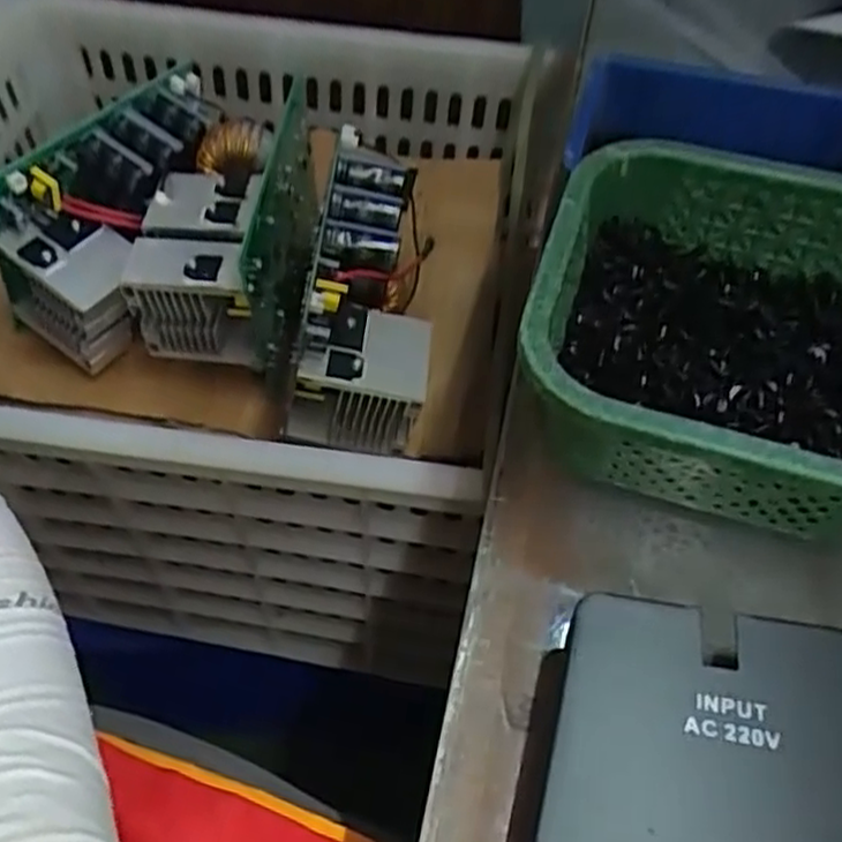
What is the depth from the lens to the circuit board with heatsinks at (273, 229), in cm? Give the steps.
Opposite edges: (295, 78), (248, 367)
Physical size across the line of sight ≈ 18.0 cm
Size in pixels = √((295 - 248)² + (367 - 78)²) = 293 px
Focal length ≈ 820 px
Depth = focal length · physical size / size in pixels = 820 · 18.0 / 293 = 50.4 cm
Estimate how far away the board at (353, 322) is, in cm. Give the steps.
Opposite edges: (353, 127), (309, 443)
Physical size across the line of sight ≈ 18.9 cm
Size in pixels = √((353 - 309)² + (443 - 127)²) = 319 px
Depth = focal length · physical size / size in pixels = 820 · 18.9 / 319 = 48.6 cm
